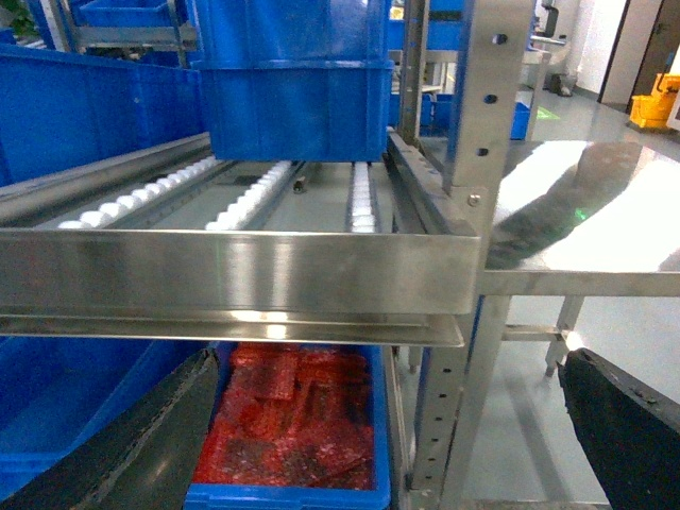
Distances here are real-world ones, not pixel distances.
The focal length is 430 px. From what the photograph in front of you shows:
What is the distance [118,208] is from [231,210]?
133 millimetres

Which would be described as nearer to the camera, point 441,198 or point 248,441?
point 441,198

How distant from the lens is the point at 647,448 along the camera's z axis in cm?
7.4

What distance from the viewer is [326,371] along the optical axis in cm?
89.8

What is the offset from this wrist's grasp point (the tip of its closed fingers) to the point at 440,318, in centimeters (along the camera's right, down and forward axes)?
(7.5, 2.6, 28.1)

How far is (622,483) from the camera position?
3.21 inches

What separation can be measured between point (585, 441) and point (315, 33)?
0.745 metres

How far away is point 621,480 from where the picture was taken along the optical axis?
0.081 metres

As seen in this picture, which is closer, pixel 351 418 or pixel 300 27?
pixel 300 27

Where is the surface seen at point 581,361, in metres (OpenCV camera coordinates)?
(0.051, 0.021, 0.091)

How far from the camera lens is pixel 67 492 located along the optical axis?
59 millimetres

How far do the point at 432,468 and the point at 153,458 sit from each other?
0.707m

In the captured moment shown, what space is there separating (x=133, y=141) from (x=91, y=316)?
0.528 metres

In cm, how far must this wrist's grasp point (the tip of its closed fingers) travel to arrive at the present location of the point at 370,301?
23.7

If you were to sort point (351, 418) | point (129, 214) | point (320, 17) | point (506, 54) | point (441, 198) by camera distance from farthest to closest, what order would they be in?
point (351, 418) → point (320, 17) → point (129, 214) → point (441, 198) → point (506, 54)

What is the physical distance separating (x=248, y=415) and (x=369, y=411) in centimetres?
23.5

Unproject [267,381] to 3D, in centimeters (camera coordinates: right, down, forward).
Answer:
(-16.0, 23.8, 86.1)

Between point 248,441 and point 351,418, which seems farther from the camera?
point 351,418

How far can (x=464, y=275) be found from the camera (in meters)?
0.328

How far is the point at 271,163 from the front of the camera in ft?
2.630

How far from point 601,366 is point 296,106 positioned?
0.731 m

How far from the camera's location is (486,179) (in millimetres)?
420

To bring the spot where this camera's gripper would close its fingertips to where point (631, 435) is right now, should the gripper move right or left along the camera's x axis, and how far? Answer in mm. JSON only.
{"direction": "right", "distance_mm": 43}

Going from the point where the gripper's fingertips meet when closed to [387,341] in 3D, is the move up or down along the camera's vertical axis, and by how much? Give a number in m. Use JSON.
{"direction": "down", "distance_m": 0.042}

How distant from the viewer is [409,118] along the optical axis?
3.323ft

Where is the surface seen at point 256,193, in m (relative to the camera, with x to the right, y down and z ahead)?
(-0.117, -0.091, 0.554)

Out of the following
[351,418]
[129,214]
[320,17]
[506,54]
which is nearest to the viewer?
[506,54]
